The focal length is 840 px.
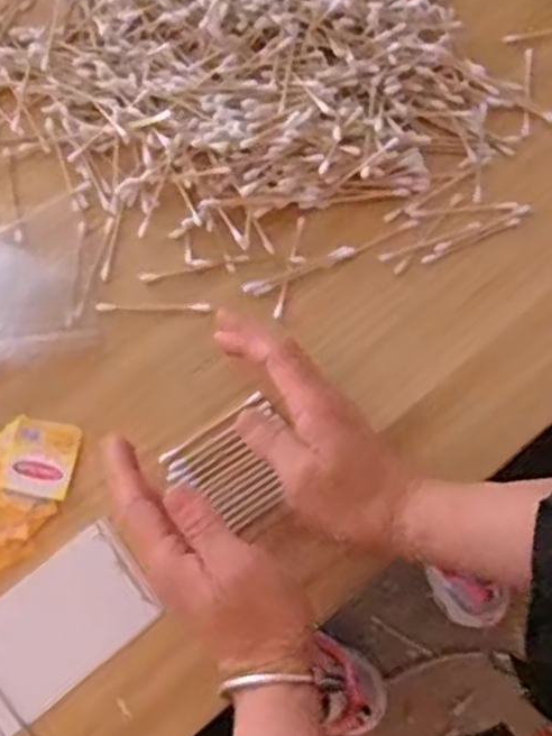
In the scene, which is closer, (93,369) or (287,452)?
(287,452)

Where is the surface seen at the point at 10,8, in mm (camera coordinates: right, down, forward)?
(-185, -250, 553)

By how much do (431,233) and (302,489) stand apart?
0.625ft

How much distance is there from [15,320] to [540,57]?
37.8cm

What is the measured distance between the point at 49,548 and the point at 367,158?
29.0 centimetres

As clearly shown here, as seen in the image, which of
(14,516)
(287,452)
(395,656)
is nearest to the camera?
(287,452)

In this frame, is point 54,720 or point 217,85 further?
point 217,85

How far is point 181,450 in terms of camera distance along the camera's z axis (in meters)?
0.481

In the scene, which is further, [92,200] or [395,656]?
[395,656]

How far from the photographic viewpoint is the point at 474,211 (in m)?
0.518

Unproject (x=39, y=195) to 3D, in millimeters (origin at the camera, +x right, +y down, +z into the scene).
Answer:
(-150, -110, 519)

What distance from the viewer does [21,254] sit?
0.507 m

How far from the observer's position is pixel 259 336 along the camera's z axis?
0.434 m

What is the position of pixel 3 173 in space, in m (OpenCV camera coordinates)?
(-0.175, -0.125, 0.522)

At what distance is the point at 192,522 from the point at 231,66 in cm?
28.9

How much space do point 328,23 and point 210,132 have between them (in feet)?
0.363

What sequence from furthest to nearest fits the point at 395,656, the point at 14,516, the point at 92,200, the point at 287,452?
the point at 395,656 → the point at 92,200 → the point at 14,516 → the point at 287,452

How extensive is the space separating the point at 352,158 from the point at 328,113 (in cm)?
3.2

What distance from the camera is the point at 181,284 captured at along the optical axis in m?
0.505

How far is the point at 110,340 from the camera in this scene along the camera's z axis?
0.499m

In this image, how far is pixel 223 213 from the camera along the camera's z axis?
505 millimetres

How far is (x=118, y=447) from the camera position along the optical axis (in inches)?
17.06

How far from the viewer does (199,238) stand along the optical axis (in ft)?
1.663
